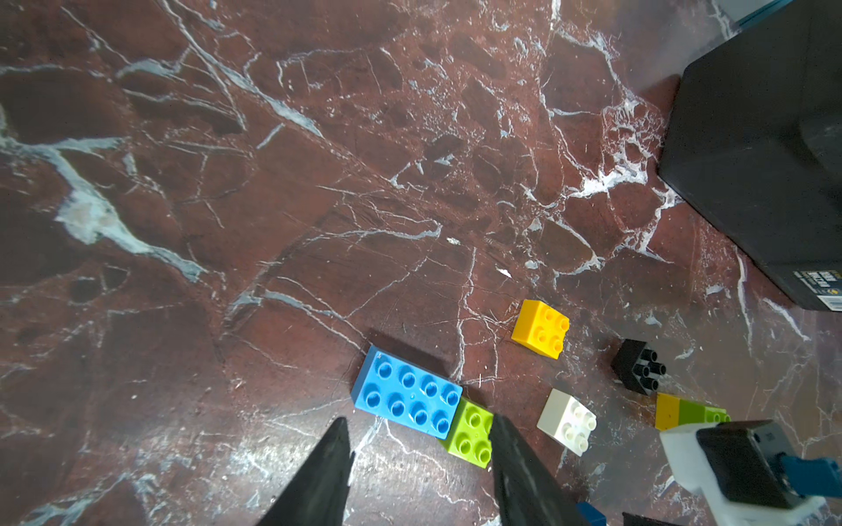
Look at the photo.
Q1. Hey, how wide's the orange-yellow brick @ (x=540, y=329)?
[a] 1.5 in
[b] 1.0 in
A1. a

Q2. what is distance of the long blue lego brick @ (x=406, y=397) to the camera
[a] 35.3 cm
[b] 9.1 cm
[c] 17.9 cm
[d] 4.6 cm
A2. c

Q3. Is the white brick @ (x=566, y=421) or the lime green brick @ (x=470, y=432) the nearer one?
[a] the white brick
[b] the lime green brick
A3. b

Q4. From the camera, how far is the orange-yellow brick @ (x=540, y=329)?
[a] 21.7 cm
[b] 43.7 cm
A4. a

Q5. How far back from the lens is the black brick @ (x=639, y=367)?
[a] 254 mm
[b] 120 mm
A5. a

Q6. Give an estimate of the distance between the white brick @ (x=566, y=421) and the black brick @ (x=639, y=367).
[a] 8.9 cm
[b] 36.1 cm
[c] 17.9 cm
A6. a

